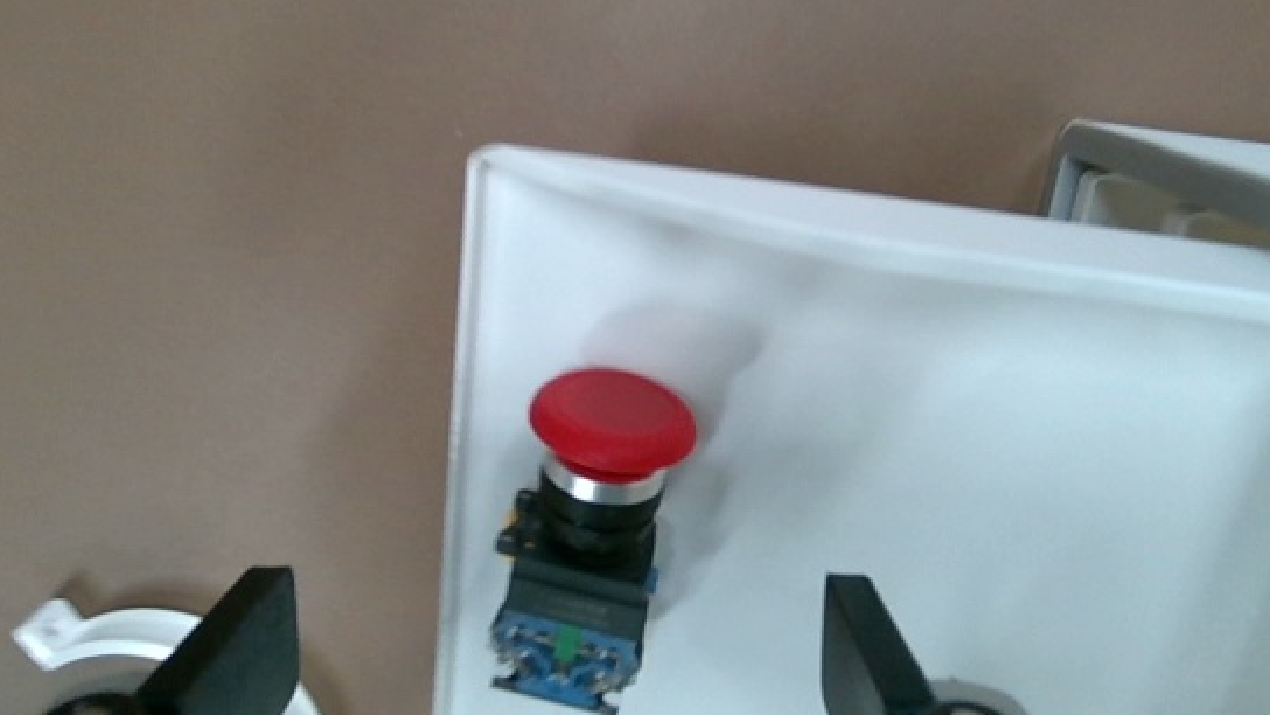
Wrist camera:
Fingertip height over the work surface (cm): 21.3
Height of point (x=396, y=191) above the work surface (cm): 0.0
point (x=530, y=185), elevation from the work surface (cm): 14.9
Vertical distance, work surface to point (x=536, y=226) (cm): 14.8
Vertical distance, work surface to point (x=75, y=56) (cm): 0.0
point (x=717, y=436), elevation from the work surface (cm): 14.6
